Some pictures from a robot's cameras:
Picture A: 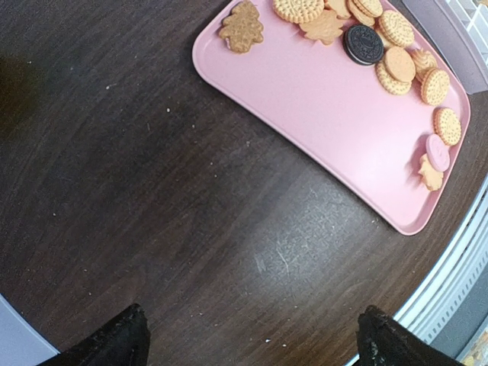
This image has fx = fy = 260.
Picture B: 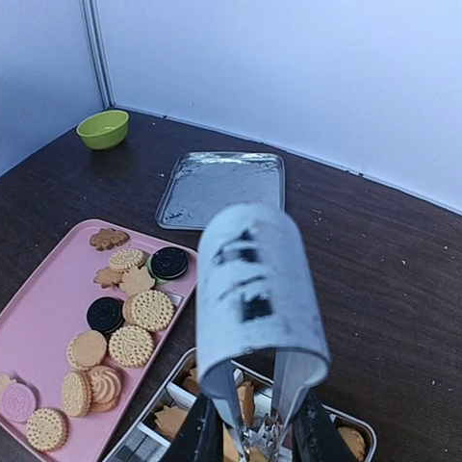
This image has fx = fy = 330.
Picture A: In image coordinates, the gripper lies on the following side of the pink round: left.
